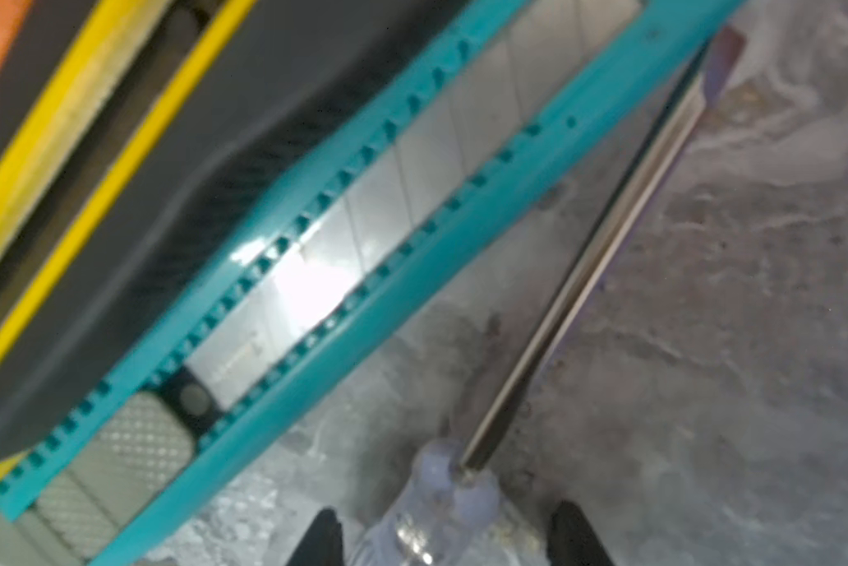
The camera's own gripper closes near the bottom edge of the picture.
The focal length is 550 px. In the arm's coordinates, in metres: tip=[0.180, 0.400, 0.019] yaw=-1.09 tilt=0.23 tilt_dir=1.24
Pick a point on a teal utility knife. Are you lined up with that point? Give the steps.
Teal utility knife: at (420, 141)
Where the gripper would land: (436, 508)
Gap right in the picture ~ 0.000 m
Gap up in the picture ~ 0.064 m
Picture right, in the arm's axes = (cos(yaw), sin(yaw)) = (cos(-1.09), sin(-1.09)) = (0.462, -0.887)
Picture up, in the arm's axes = (-sin(yaw), cos(yaw)) = (0.887, 0.462)
Move = gap right * picture right + gap up * picture up = 0.000 * (0.462, -0.887) + 0.064 * (0.887, 0.462) = (0.057, 0.030) m
Goal = tip + move = (0.180, 0.400) + (0.057, 0.030) = (0.237, 0.430) m
Distance to move = sqrt(0.057**2 + 0.030**2) = 0.064 m
Lined up (within 0.02 m)? 0.064 >= 0.02, so no
